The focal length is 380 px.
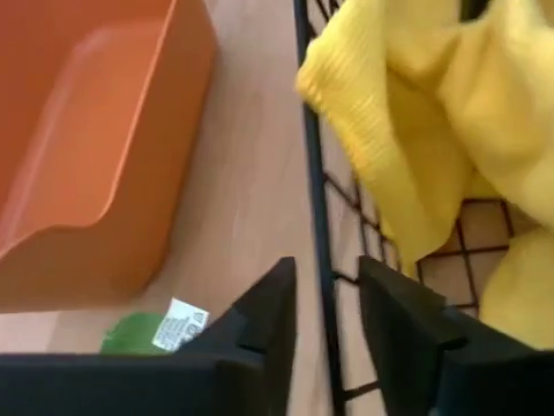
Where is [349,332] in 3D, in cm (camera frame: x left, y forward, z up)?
(-4.1, 20.8, -7.0)

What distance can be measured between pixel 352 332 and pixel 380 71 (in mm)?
146

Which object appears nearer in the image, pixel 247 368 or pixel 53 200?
pixel 247 368

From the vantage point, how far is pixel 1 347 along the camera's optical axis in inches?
10.79

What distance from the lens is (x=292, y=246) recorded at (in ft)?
0.773

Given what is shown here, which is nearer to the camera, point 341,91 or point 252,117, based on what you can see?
point 341,91

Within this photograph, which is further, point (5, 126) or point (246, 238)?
point (5, 126)

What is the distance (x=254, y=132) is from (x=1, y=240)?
21.9 cm

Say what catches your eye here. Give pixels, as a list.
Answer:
- wall wire (322, 247)

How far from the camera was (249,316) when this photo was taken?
70mm

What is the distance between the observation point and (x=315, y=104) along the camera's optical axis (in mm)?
114

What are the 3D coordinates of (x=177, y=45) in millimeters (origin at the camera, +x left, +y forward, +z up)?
(62, 236, 101)

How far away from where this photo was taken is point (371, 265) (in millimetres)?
96

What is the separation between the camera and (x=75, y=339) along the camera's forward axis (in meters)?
0.258

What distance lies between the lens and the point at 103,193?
0.956 feet

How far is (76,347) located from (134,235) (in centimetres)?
10.1

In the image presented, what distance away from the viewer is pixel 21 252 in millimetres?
155

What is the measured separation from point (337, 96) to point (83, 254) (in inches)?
5.84
